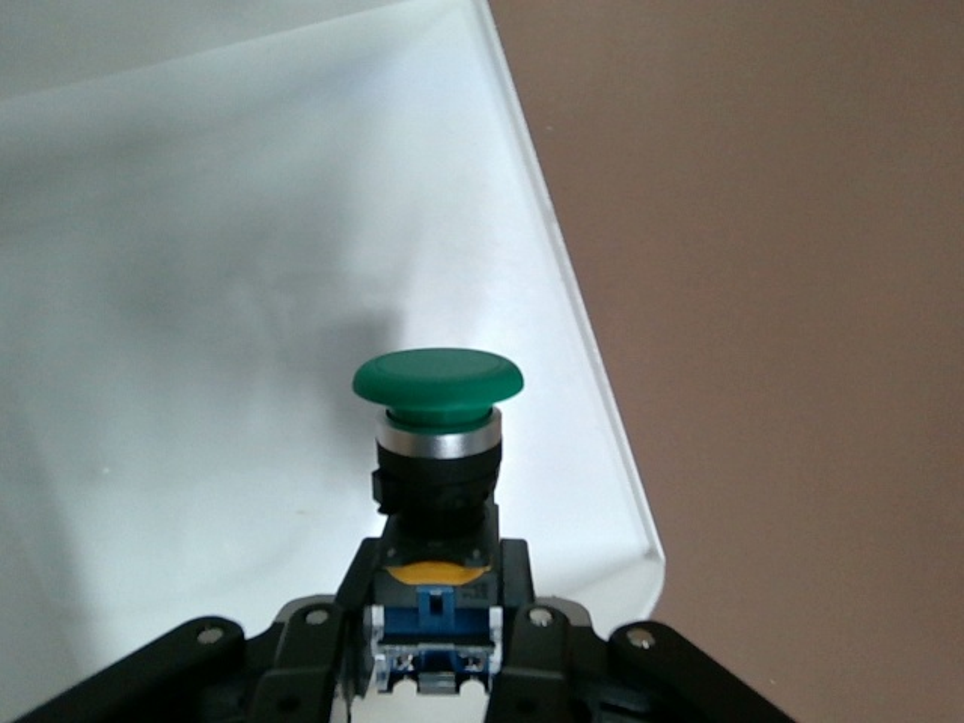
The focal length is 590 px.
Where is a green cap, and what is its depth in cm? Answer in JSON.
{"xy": [433, 390], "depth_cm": 12.4}
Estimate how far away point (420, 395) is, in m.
0.123
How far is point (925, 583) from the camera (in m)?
0.384
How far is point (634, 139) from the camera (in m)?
0.305
